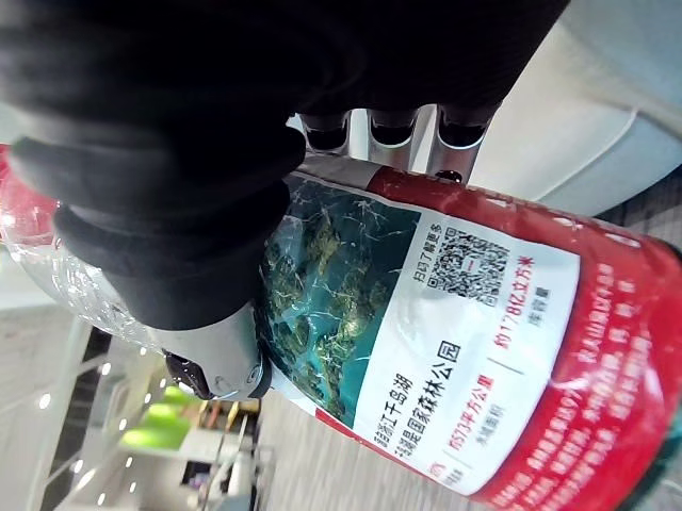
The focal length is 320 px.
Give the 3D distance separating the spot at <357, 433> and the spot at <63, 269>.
9.9 cm

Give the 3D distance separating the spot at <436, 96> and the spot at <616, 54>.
46.9 cm

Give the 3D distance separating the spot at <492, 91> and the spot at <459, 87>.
1.4 cm

